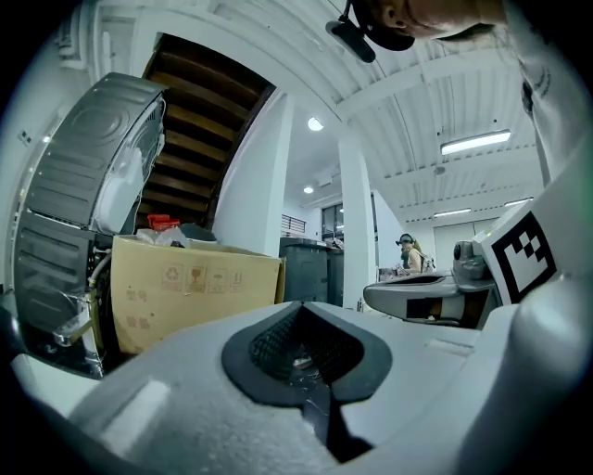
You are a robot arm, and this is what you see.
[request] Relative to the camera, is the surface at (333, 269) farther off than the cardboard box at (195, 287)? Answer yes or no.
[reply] yes
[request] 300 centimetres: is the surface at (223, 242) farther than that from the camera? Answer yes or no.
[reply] no
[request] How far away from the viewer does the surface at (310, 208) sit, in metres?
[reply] 6.421 metres
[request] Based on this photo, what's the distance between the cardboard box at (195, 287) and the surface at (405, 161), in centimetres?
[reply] 310.0 centimetres
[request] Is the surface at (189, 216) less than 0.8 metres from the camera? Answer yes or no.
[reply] no
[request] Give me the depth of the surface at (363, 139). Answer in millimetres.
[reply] 1713 millimetres
